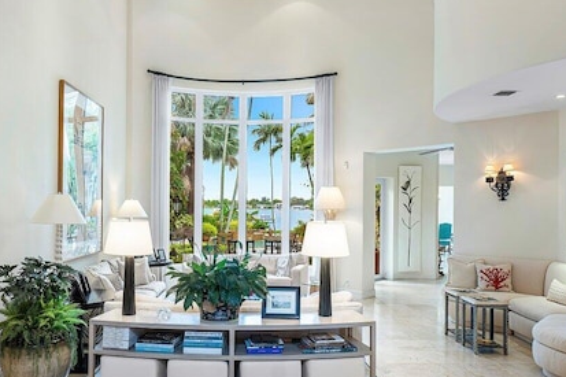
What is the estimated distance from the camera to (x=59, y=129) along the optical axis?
18.2 feet

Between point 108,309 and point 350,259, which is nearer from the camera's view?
point 108,309

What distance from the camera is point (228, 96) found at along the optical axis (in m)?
10.00

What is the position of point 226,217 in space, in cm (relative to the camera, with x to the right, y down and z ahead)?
(-112, 57, 982)

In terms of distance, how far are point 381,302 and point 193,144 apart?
4585mm

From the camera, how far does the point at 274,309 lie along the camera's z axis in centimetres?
390

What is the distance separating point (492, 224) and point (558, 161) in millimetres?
1238

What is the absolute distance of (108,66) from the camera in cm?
772

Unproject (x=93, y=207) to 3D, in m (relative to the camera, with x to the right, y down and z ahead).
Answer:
(-2.65, 0.27, 6.80)

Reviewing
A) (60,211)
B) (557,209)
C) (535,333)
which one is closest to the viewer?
(60,211)

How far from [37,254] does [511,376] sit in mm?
4892

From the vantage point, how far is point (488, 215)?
8.00 meters

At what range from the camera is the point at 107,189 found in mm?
7619

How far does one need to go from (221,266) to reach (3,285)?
2114mm

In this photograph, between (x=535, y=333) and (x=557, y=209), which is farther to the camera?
(x=557, y=209)

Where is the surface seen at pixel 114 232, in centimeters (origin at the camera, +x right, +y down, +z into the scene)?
(-138, 36, 398)

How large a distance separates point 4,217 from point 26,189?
0.50 meters

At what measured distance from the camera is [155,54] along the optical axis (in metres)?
9.25

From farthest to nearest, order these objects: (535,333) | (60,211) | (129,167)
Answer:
(129,167) > (535,333) > (60,211)

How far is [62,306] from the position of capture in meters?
3.84

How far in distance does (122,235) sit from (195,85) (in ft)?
20.1

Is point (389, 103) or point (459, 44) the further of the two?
point (389, 103)

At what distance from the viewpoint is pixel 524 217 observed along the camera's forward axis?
7686mm
